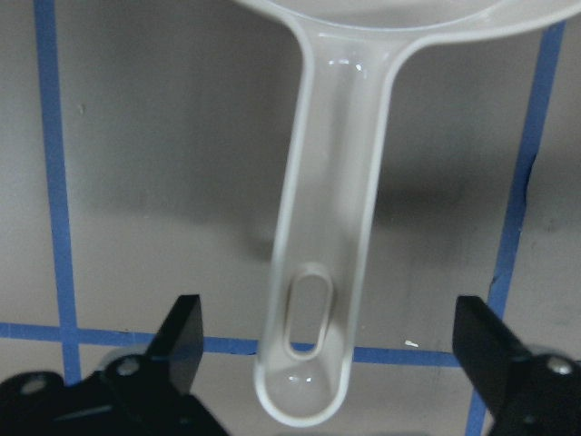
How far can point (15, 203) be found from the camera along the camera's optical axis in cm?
22.3

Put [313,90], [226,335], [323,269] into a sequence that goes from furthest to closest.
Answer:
[226,335]
[323,269]
[313,90]

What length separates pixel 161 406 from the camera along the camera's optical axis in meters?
0.090

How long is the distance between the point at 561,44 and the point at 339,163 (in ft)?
0.398

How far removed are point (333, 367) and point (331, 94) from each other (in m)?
0.121

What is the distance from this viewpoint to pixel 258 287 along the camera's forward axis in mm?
233

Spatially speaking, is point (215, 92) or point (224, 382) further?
point (224, 382)

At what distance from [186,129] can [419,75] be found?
0.388ft

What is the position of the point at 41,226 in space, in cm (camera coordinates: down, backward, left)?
(0.6, -22.6, 13.7)

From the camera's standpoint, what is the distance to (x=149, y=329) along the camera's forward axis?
0.240m

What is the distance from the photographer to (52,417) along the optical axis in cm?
8.7

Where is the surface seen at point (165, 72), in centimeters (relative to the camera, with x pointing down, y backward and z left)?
(-7.0, -20.7, 6.5)

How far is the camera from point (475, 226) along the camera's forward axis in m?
0.224

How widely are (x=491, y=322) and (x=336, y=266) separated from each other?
0.100 m

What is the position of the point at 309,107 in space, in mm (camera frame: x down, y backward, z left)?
(-50, -196, -5)

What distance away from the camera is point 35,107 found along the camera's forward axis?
21.2 centimetres

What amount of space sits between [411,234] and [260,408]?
0.443 feet

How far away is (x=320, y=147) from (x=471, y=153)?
7.9 cm

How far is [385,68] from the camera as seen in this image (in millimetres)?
190

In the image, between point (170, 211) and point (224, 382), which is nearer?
point (170, 211)

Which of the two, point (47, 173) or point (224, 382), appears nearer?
point (47, 173)

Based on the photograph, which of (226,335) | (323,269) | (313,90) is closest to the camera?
(313,90)

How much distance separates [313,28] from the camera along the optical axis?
0.622ft
